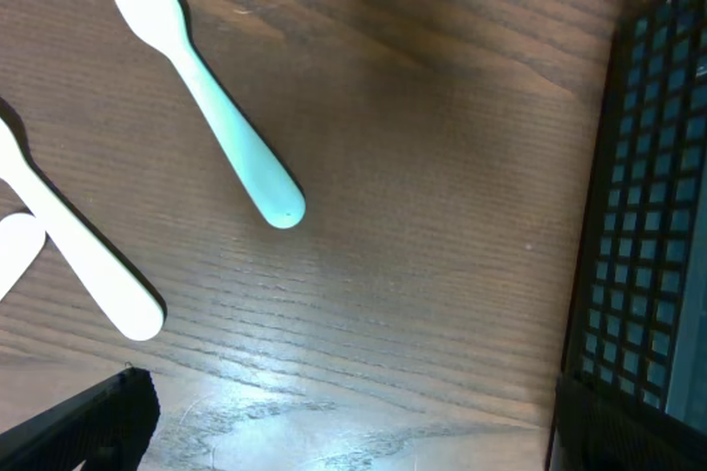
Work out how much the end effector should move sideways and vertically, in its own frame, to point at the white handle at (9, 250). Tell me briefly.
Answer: It's 16.7 cm left and 2.5 cm down.
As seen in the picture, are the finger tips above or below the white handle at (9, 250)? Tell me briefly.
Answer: The finger tips appear below the white handle at (9, 250) in the picture.
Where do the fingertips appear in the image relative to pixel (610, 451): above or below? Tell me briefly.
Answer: The fingertips appear above pixel (610, 451) in the image.
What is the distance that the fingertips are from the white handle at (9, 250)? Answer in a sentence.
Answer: The Euclidean distance from the gripper fingertips to the white handle at (9, 250) is 20.5 cm.
